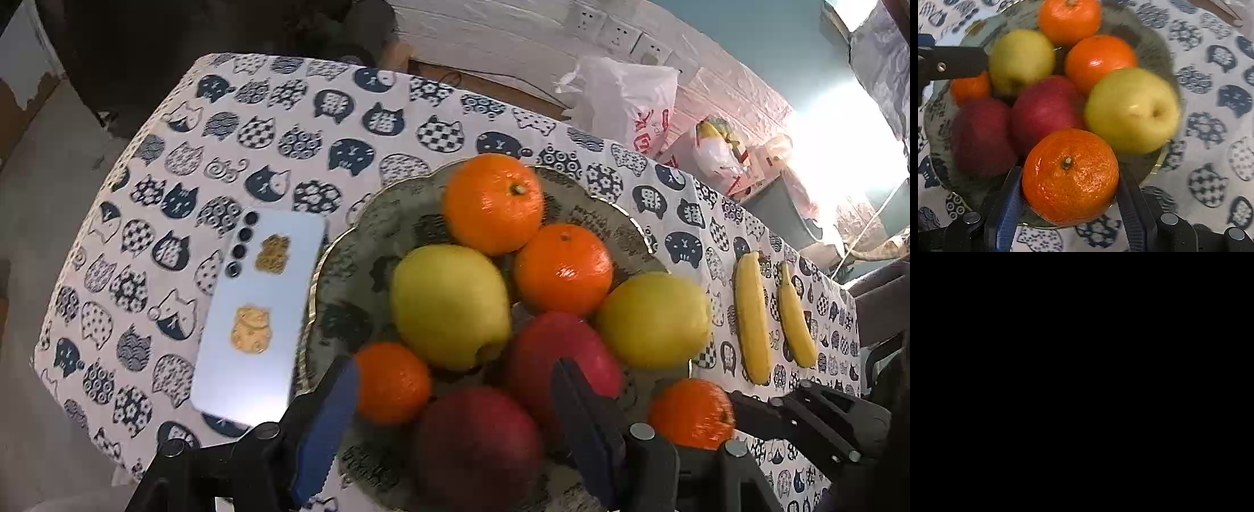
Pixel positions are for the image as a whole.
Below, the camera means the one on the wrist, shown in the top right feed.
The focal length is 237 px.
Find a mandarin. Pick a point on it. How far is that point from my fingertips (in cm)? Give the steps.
Where the fingertips would meet: at (1072, 180), depth ≈ 12.9 cm
Mandarin: at (1071, 175), depth ≈ 9.4 cm
Ahead = object depth - fingertip depth = 9.4 - 12.9 = -3.5 cm
Right of the fingertips ≈ -0.1 cm
Down from the fingertips ≈ -1.2 cm
Straight-line distance = sqrt(ahead^2 + right^2 + down^2) = sqrt((-3.5)^2 + (-0.1)^2 + (-1.2)^2) = 3.7 cm
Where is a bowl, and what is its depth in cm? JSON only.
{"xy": [1157, 47], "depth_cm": 20.2}
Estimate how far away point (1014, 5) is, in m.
0.25
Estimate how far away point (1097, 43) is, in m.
0.20
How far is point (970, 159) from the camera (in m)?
0.17
